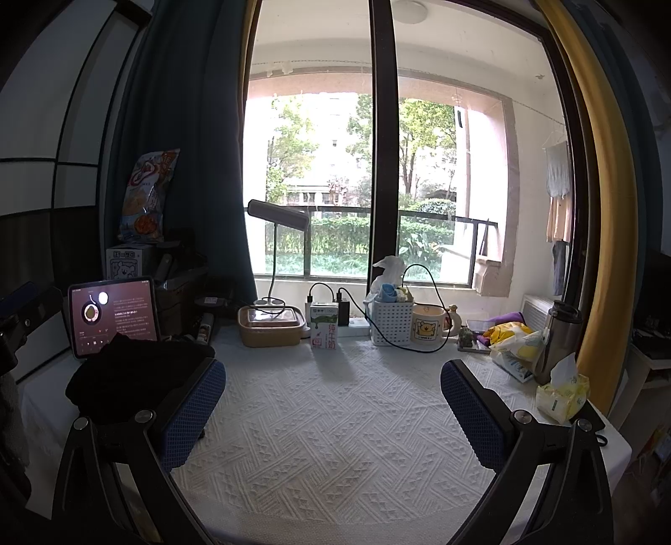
| distant one of the spot at [410, 181], the spot at [297, 395] | The spot at [410, 181]. |
| which nearer the spot at [484, 210] vs the spot at [240, 404] | The spot at [240, 404]. |
| 3D distance between the spot at [240, 404] and the spot at [449, 240] | 2.3 m. |
| the spot at [487, 295] z-depth | 2.1 m. |
| distance between the spot at [410, 181] and the spot at [417, 92] | 0.9 m. |
| depth to the spot at [449, 240] | 2.2 m. |
| the spot at [417, 92] z distance from camera | 1.7 m. |
